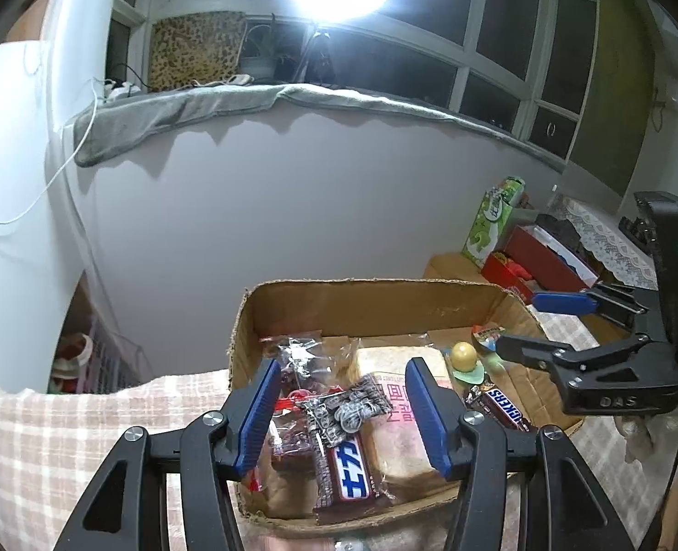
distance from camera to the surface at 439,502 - 0.10 metres.
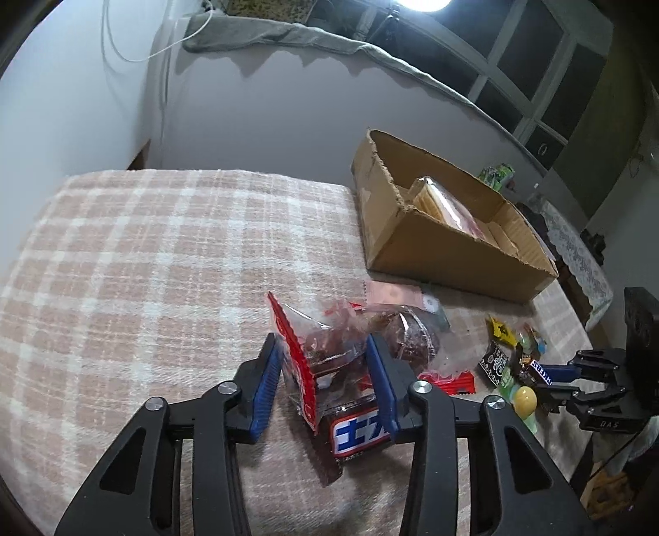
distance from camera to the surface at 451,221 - 0.21 metres.
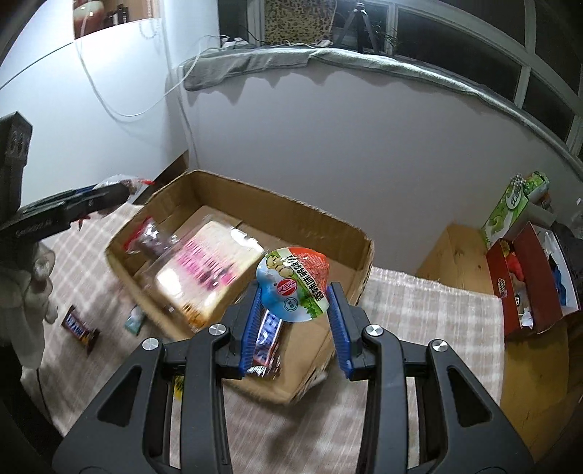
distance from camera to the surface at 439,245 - 0.67 metres.
